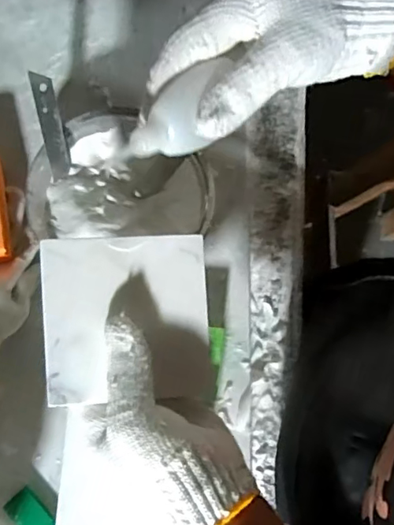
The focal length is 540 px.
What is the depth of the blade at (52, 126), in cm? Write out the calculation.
Endpoints: (39, 74), (63, 177)
Real size ≈ 8.7 cm
Apparent size = √((63 - 39)² + (177 - 74)²) = 106 px
Distance = focal length · real size / apparent size = 540 · 8.7 / 106 = 44.3 cm
